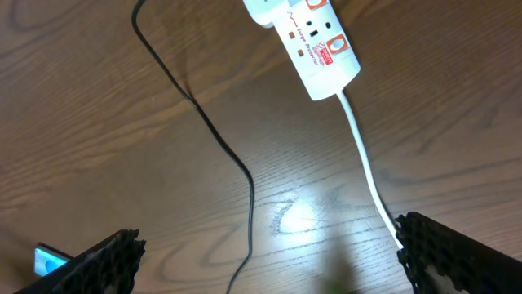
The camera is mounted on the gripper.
- jaw alignment to the white adapter at <303, 19> (mm; use signs: + is right and down): [+49, -77]
- range to the white adapter at <303, 19> (mm): 293
